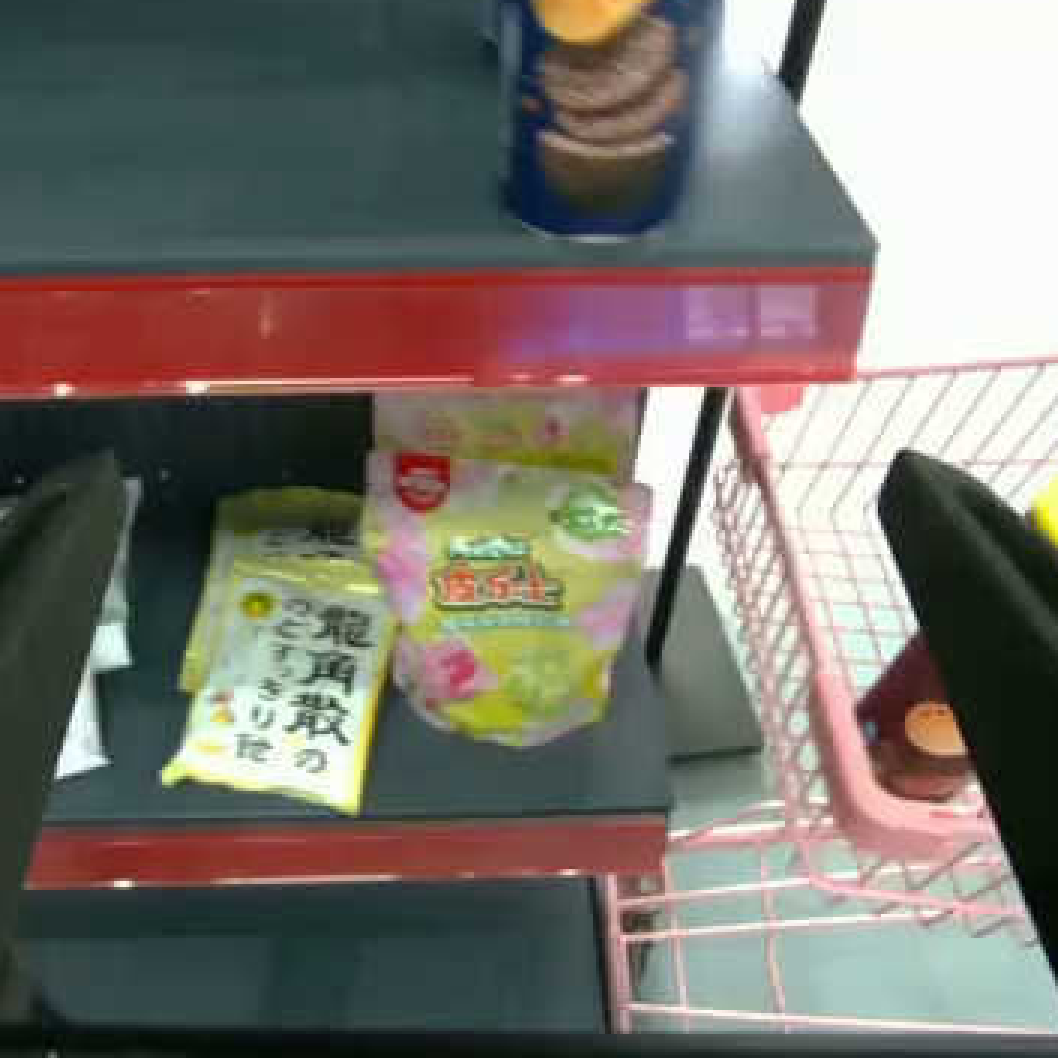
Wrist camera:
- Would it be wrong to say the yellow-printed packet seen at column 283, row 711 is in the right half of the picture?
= yes
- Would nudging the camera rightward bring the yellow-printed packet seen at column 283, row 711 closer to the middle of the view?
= no
